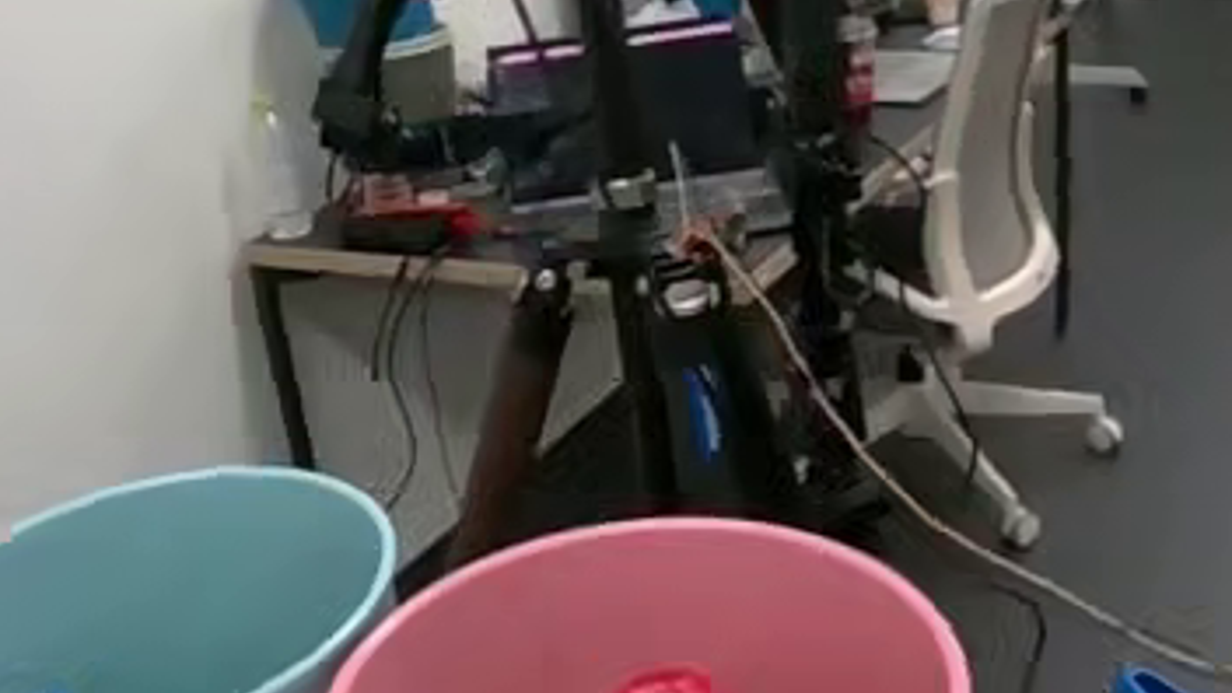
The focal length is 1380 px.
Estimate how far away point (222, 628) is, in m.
0.513
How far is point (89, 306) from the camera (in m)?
1.784
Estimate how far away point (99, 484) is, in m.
1.832
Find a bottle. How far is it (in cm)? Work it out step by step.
Pixel: (281, 204)
Edge pixels: (258, 95), (289, 239)
Span in the image = √((289 − 258)² + (239 − 95)²) = 147 px
Physical span ≈ 21.4 cm
Depth = focal length × physical span / span in the image = 1380 × 21.4 / 147 = 200.9 cm
